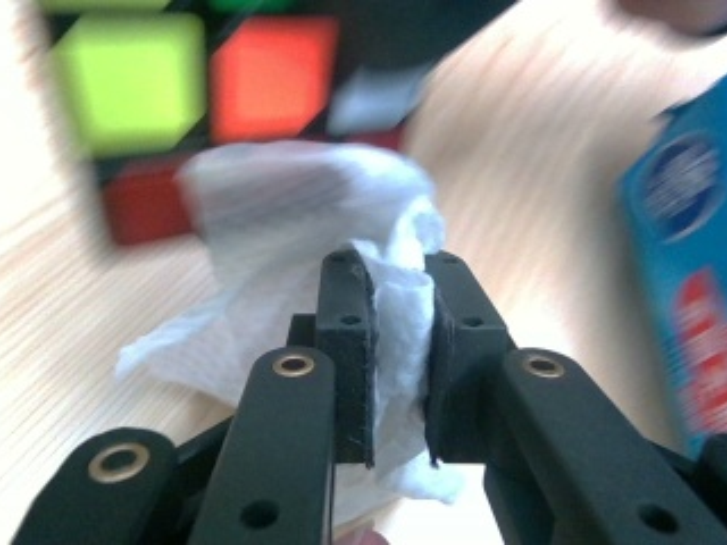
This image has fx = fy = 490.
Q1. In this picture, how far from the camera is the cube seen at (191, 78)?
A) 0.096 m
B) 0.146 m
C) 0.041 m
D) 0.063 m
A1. D)

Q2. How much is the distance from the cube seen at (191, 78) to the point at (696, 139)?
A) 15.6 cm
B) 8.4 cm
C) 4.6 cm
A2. A)

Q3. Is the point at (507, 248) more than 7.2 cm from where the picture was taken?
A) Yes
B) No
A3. A)

